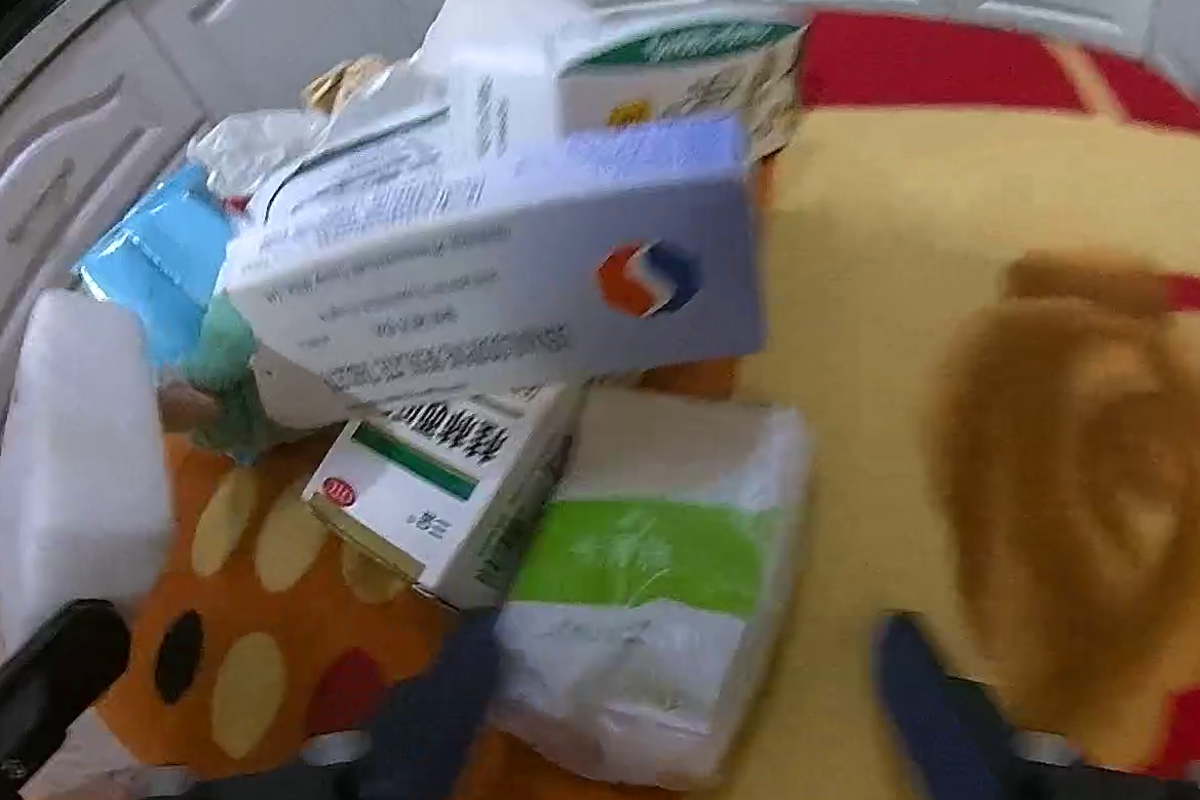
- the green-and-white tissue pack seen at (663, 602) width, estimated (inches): 1.9
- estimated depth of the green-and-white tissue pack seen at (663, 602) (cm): 10.8
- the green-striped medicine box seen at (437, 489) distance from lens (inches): 4.9
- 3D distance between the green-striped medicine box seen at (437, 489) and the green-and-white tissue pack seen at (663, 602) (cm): 5.3
